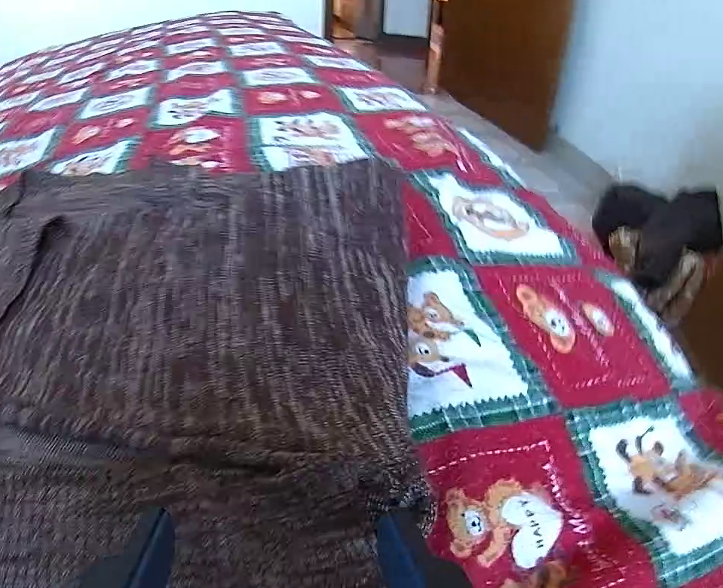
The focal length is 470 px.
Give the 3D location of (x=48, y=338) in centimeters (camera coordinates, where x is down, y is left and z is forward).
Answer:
(1.4, 13.7, 17.1)

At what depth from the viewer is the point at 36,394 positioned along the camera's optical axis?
0.491 ft

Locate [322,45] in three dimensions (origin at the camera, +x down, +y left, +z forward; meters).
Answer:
(-0.427, 0.045, 0.708)

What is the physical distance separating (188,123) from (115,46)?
27.09 inches

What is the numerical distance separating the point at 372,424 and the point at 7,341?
16.9cm

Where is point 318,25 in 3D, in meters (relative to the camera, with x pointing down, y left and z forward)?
(-1.386, 0.143, 2.078)

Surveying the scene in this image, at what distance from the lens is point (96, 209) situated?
25.5 cm

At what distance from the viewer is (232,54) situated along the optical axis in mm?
614

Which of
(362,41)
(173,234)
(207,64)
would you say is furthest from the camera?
(362,41)

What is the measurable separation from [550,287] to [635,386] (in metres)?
0.070

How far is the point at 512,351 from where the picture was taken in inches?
7.85

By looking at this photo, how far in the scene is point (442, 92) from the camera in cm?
273.5

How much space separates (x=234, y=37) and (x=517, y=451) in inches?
31.74

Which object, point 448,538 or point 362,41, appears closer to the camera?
point 448,538

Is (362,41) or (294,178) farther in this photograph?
(362,41)

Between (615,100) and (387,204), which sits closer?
(387,204)

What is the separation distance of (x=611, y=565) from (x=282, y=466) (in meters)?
0.122

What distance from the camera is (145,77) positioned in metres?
0.534

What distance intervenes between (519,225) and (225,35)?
0.710m

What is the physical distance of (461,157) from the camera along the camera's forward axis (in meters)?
0.354

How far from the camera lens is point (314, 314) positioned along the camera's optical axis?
0.187 metres

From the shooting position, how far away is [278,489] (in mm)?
133

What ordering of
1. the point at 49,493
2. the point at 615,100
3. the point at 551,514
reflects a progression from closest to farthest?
the point at 49,493 < the point at 551,514 < the point at 615,100
